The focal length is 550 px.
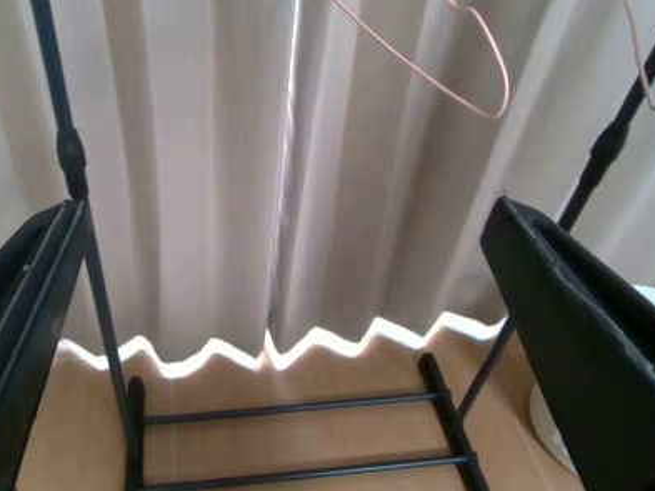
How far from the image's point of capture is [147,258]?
1134mm

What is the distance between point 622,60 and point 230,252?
824 mm

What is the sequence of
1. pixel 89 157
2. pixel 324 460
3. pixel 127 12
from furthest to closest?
1. pixel 324 460
2. pixel 89 157
3. pixel 127 12

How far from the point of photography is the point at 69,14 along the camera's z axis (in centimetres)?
76.4

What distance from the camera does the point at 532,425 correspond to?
1430 millimetres

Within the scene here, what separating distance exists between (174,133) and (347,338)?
0.788 m

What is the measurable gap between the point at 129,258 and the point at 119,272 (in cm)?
5.0

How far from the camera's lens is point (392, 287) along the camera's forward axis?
1459 mm

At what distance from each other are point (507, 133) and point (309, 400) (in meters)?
0.780

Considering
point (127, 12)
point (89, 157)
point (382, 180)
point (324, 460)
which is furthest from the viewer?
point (324, 460)

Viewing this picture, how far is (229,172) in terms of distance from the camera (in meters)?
1.059

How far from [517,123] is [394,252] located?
15.93 inches

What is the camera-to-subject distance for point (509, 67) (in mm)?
1000

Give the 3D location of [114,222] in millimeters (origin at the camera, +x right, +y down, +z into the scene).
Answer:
(-433, -49, 1064)

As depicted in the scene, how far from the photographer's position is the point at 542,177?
122.9 centimetres

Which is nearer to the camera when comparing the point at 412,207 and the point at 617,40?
the point at 617,40

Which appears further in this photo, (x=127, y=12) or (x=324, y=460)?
(x=324, y=460)

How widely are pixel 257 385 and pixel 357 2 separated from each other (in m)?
0.941

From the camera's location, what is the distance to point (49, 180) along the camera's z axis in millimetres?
956

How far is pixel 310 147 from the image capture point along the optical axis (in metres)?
1.016

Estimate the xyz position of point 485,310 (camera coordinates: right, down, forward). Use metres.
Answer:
(0.423, 0.176, 1.568)

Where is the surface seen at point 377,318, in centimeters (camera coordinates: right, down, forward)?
(13.3, 20.2, 155.8)
